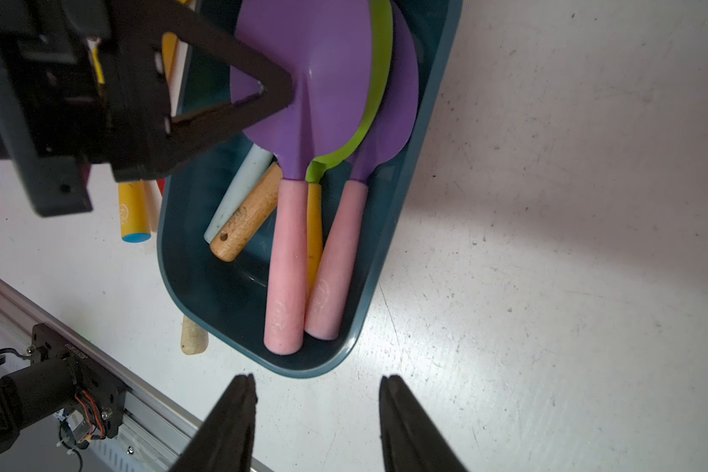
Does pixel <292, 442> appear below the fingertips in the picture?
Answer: Yes.
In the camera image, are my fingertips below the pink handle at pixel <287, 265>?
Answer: Yes.
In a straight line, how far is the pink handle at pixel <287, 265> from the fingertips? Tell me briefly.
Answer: Looks like 9.2 cm.
